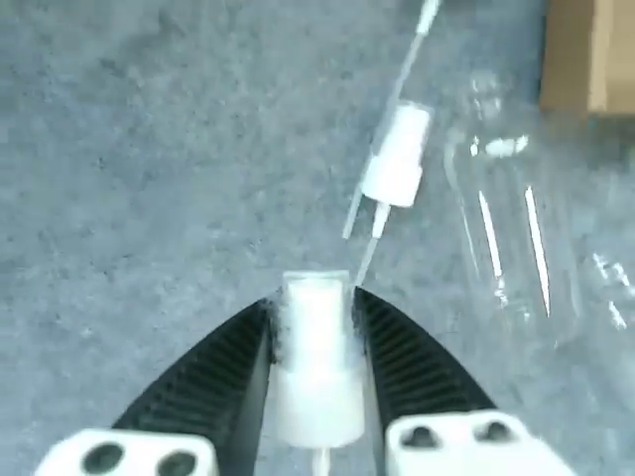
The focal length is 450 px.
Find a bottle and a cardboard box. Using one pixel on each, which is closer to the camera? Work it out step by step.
Bottle: at (501, 173), depth ≈ 19.3 cm
Cardboard box: at (589, 50), depth ≈ 14.1 cm
Comparison: 14.1 < 19.3
Closer: cardboard box
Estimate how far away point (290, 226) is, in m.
0.207
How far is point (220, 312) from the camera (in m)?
0.225
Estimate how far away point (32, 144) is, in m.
0.204
